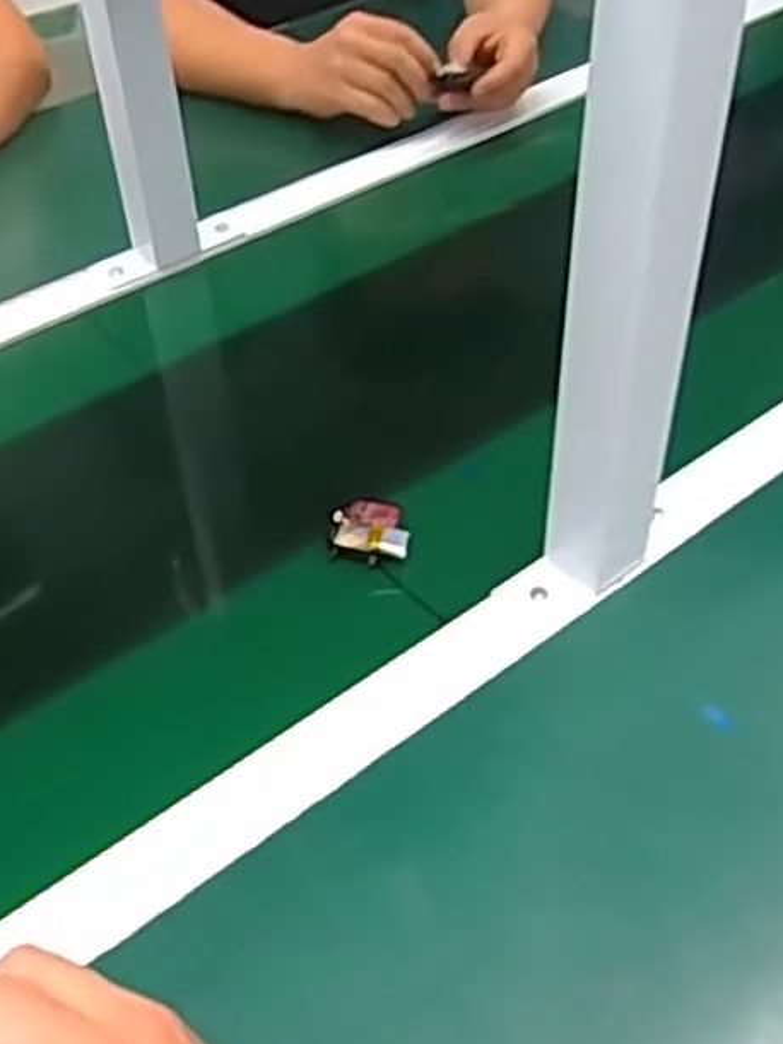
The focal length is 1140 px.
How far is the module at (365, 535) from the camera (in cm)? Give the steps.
Endpoints: (329, 535), (411, 535)
True size ≈ 4.6 cm
Size in the image = 411 − 329 = 82 px
Depth = focal length × true size / size in the image = 1140 × 4.6 / 82 = 64.0 cm
